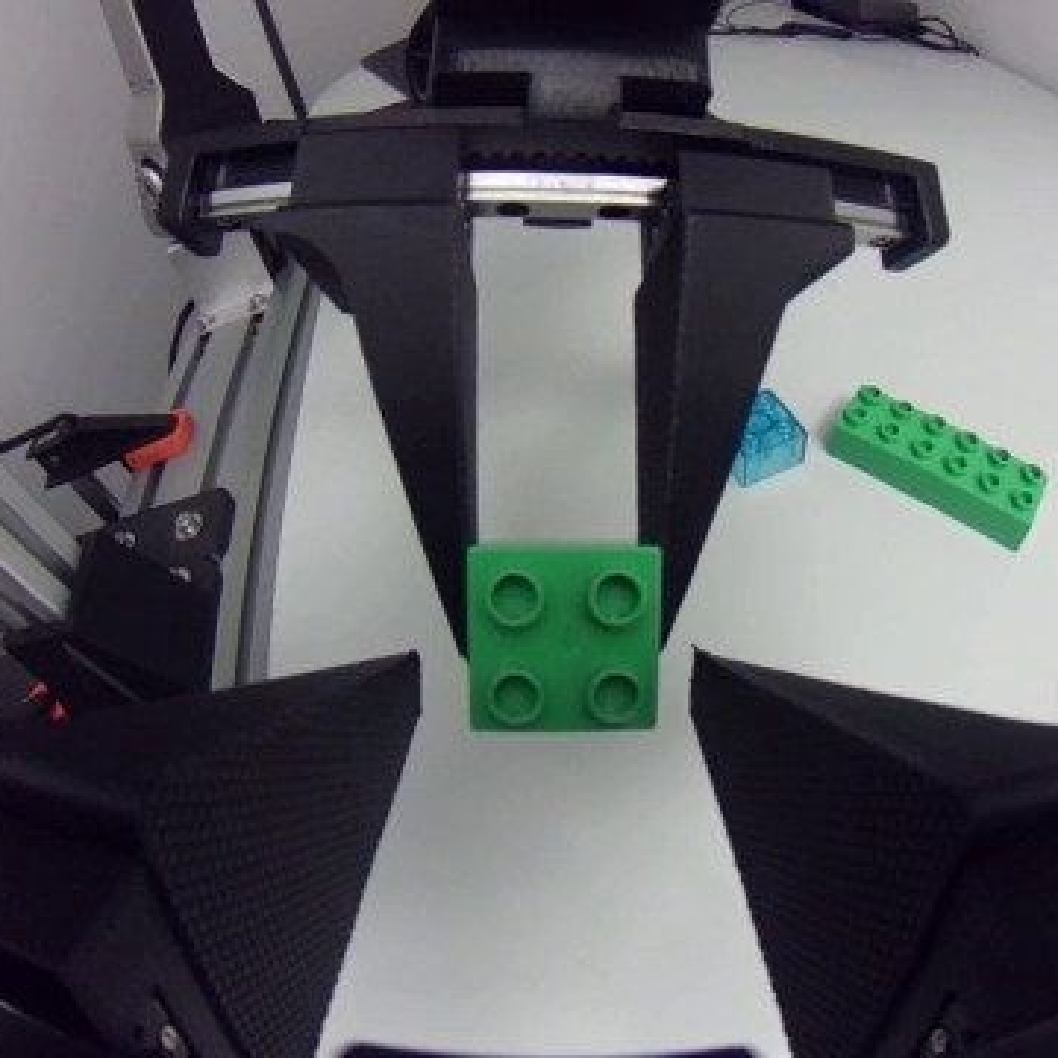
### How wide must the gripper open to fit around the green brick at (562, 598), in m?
around 0.030 metres

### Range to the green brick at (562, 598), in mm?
around 104 millimetres

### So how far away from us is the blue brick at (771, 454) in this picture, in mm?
around 264 millimetres

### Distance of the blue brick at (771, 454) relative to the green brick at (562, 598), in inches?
around 7.3 inches

